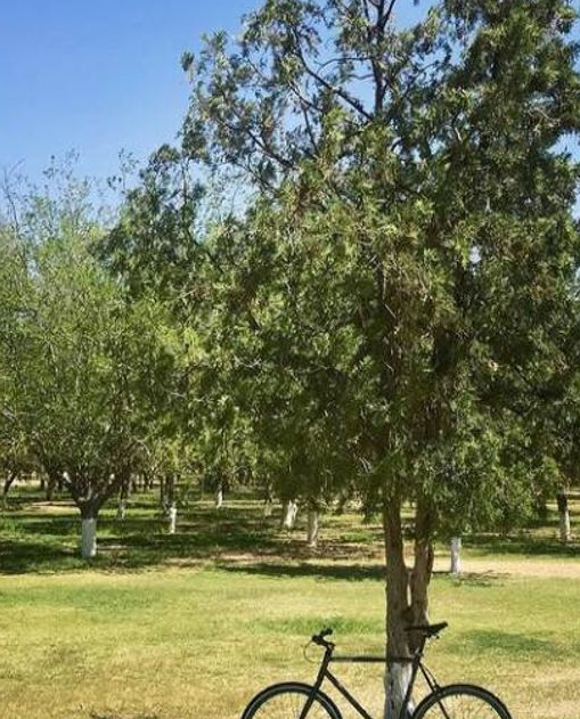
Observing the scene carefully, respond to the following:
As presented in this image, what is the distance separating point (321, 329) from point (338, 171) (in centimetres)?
129

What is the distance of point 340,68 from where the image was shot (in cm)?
871

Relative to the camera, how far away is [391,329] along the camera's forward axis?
23.5 ft

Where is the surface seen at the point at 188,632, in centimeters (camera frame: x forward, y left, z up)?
(1596, 159, -429)

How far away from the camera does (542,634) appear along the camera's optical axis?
15791 millimetres

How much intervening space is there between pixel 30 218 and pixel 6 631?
56.9 feet

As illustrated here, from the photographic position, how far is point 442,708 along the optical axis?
7602mm

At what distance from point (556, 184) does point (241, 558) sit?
24497 mm

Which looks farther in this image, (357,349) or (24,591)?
(24,591)

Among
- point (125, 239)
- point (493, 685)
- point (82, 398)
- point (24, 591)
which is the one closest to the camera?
point (125, 239)

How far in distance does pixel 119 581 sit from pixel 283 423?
711 inches

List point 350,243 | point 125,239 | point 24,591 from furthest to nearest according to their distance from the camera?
point 24,591 → point 125,239 → point 350,243

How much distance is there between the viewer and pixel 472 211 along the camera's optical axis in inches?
282

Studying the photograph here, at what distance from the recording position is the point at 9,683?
12.2m

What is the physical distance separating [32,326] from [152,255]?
20413mm

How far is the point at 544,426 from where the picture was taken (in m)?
7.50

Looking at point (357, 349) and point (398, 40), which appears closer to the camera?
point (357, 349)

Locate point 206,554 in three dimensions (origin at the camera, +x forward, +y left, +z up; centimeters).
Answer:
(3176, 258, -609)

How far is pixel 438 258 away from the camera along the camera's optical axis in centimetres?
683

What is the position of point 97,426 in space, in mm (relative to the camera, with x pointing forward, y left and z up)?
(27211, 5069, -1785)

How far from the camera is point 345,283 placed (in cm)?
676

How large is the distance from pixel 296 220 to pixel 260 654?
8.40 metres

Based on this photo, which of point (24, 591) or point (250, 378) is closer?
point (250, 378)
